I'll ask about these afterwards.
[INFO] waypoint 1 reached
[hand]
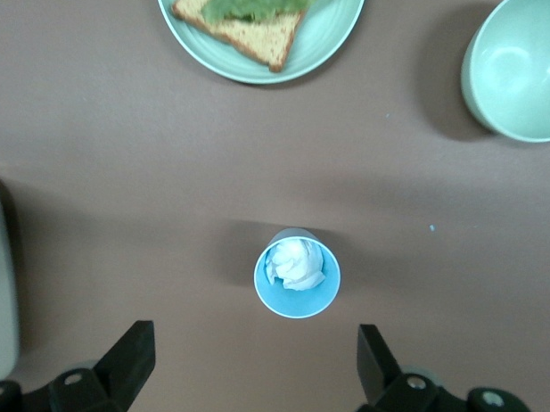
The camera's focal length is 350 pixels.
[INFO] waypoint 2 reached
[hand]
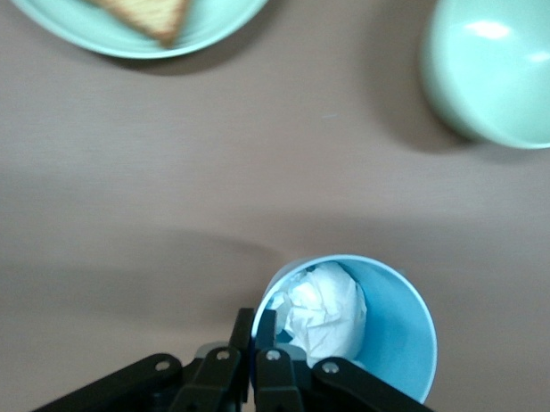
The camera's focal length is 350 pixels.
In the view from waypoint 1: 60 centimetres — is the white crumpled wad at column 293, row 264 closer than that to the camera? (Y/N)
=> Y
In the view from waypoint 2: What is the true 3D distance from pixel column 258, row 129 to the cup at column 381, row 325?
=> The distance is about 15.7 centimetres.
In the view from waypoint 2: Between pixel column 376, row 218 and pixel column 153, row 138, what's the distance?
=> roughly 17.6 centimetres
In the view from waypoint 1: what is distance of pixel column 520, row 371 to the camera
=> About 41.0 centimetres.
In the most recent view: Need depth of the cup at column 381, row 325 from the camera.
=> Roughly 17.4 centimetres.
